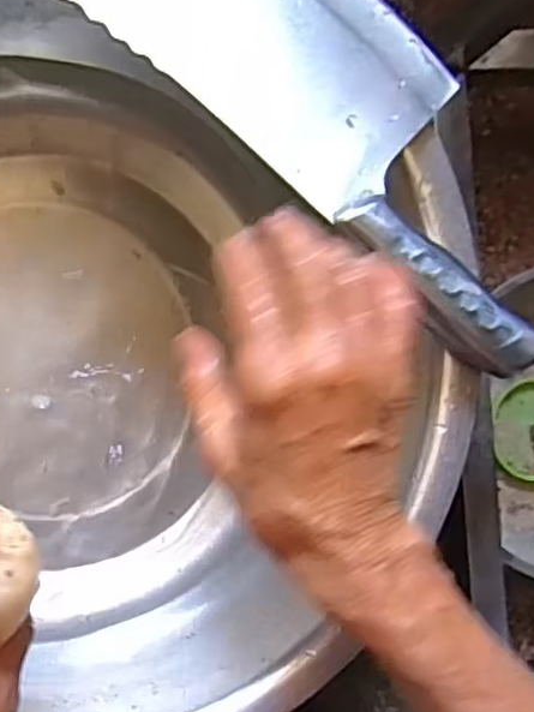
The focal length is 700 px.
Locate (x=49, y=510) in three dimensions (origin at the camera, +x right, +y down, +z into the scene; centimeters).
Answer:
(-13.9, 9.8, 41.7)

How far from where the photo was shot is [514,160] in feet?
1.858

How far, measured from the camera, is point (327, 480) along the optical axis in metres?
0.279

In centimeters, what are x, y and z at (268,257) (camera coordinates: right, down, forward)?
(-0.3, -3.8, 30.7)

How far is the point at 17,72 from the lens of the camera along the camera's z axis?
1.382 feet

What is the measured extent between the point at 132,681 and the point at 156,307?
0.230 m

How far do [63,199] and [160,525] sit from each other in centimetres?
21.7

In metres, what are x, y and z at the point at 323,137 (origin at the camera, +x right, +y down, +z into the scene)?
(0.022, -0.102, 0.374)

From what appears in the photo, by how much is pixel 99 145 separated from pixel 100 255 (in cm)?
6.7

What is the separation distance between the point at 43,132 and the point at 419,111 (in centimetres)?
21.7

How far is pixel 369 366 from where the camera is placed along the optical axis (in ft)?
0.966

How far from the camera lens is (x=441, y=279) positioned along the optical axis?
372 millimetres

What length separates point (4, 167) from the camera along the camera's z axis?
1.421 ft

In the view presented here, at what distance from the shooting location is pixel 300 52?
0.380m

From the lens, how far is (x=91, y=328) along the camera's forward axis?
1.437ft

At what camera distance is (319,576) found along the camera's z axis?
0.281m
